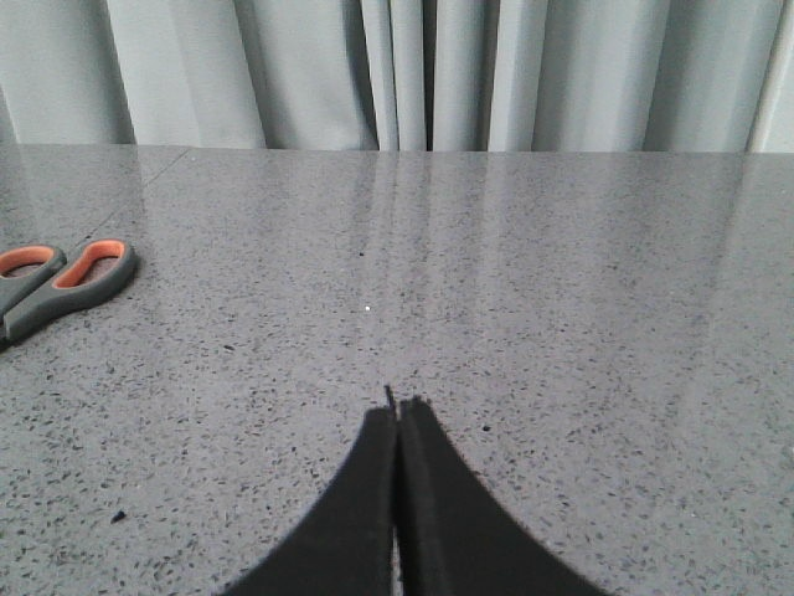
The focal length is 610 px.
The camera sees the scissors @ <34, 301> at a depth of 30 centimetres.
The left-right offset of the scissors @ <34, 301> with respect to the end effector is 18 centimetres left.
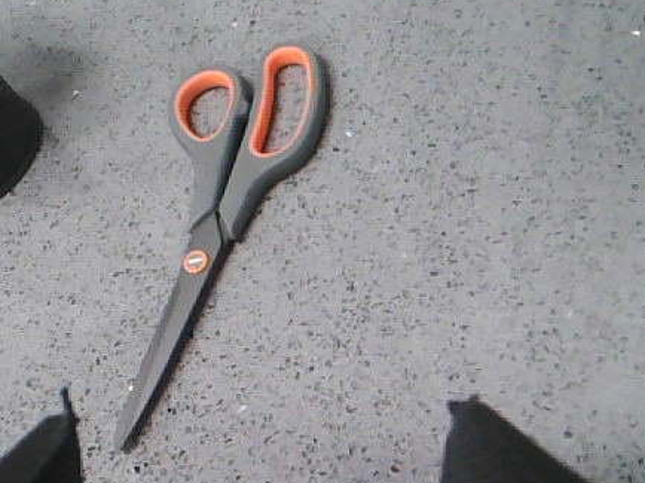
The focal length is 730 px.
The camera sees the scissors @ <237, 171> at a depth of 32 centimetres.
The left-right offset of the scissors @ <237, 171> with respect to the end effector is 1 centimetre left.
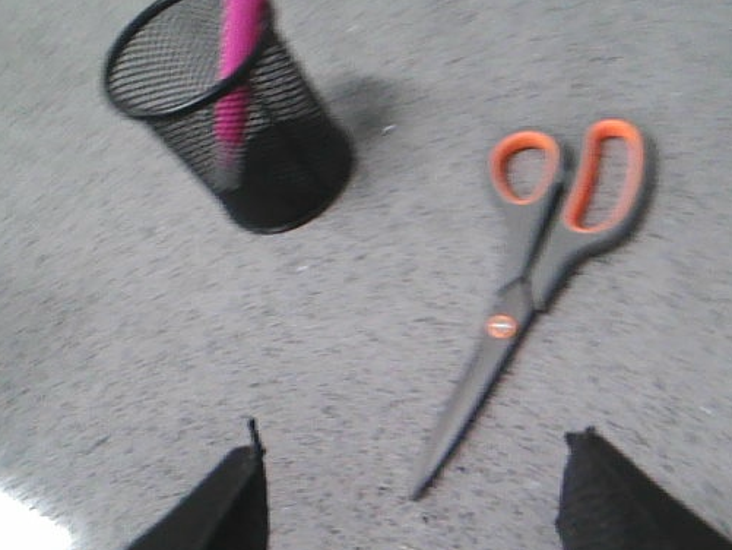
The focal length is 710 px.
The camera sees the scissors @ <551, 240> at a depth of 32 centimetres.
The left-right offset of the scissors @ <551, 240> with respect to the end effector is 6 centimetres right.
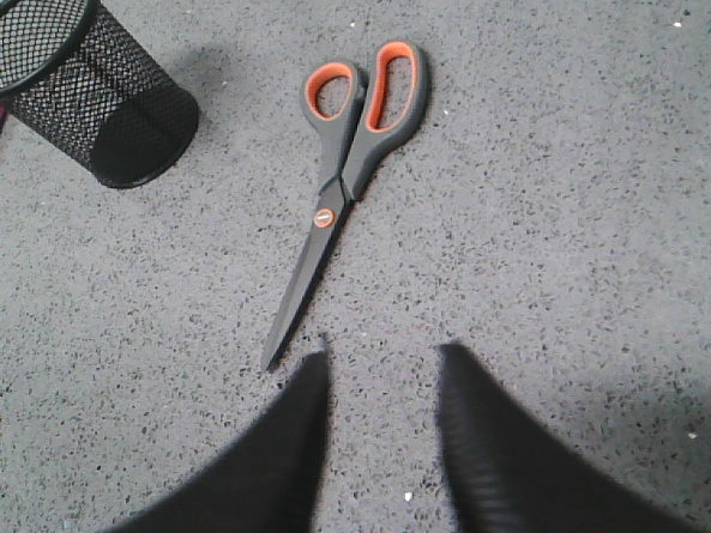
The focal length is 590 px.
The camera sees the scissors @ <355, 140> at a depth of 32 centimetres.
